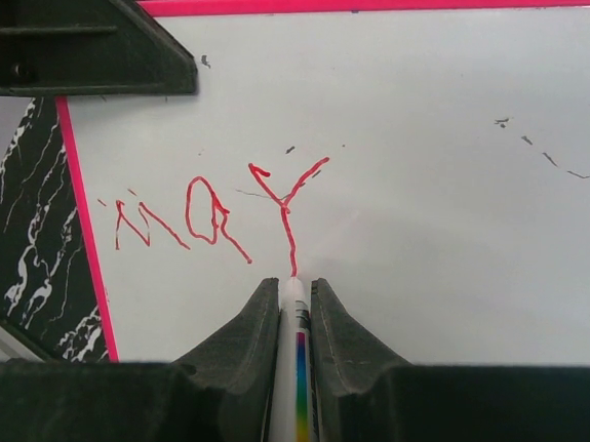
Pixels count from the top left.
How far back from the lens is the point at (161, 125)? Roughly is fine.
19 cm.
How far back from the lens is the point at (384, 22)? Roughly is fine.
15 cm.
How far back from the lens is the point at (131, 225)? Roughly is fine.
21 cm.
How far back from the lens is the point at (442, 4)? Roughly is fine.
14 cm.
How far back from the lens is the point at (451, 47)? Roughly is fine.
14 cm.
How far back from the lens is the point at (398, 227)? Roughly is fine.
17 cm.
